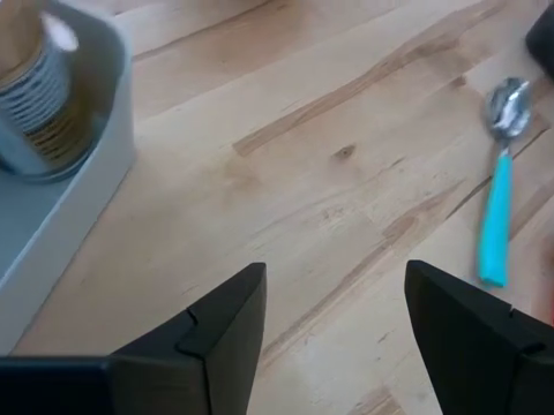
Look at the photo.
camera-to-surface at 140,80 distance (metres) ... 0.263
direct distance the surface at 438,317–the surface at 45,141 (metres) ... 0.189
range to the surface at 287,321 (metres) ... 0.219
nearest to cam (the surface at 45,141|the surface at 438,317) ... surface at 438,317
shallower of the surface at 548,242 and the surface at 77,309 ... surface at 77,309
the surface at 57,259 z distance from camera (metres) ... 0.190
